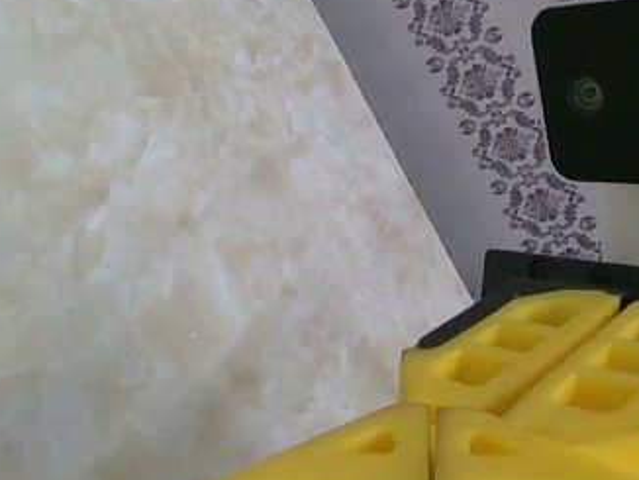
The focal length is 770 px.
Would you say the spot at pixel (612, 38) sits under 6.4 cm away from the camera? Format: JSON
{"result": false}

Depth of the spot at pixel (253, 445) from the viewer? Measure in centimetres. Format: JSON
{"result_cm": 39.0}

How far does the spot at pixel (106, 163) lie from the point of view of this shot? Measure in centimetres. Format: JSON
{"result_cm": 37.4}

